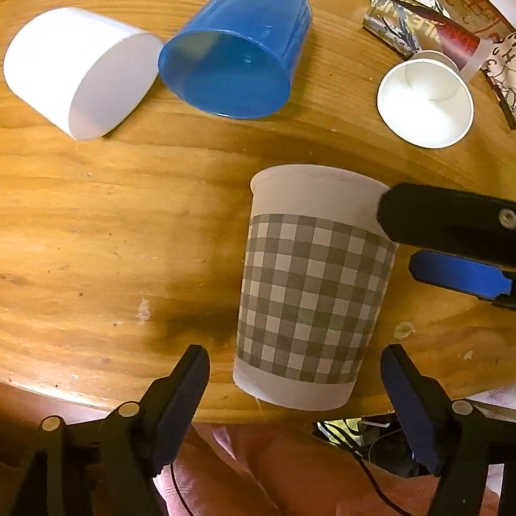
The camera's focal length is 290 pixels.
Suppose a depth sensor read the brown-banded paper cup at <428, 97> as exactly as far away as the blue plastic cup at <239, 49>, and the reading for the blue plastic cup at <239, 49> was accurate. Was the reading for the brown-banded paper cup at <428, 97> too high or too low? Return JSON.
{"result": "too low"}

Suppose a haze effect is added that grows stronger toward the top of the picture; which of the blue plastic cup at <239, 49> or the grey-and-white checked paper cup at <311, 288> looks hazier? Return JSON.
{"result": "the blue plastic cup"}

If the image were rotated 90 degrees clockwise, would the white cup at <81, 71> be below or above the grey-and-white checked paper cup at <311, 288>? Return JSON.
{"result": "above"}

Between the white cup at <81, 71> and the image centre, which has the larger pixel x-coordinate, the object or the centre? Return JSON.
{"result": "the centre"}

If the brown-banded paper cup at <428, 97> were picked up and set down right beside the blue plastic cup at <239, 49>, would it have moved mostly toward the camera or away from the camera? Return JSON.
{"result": "toward the camera"}

